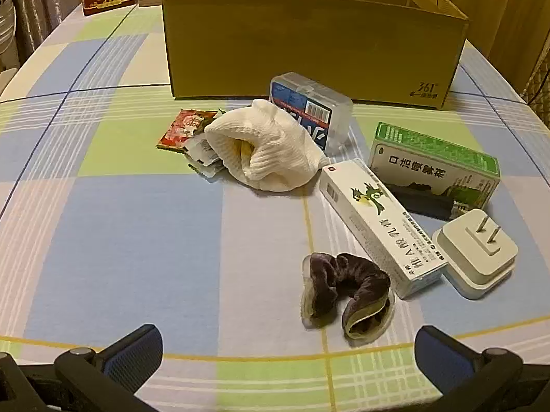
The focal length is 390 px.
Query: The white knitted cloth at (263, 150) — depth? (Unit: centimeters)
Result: 30.5 cm.
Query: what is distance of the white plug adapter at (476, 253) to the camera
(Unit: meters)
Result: 0.276 m.
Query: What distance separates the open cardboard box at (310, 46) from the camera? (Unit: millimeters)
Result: 384 mm.
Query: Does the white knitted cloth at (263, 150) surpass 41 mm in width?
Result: Yes.
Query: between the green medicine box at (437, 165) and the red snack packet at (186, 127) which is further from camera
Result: The red snack packet.
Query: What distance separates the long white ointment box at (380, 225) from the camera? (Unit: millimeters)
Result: 290 mm.
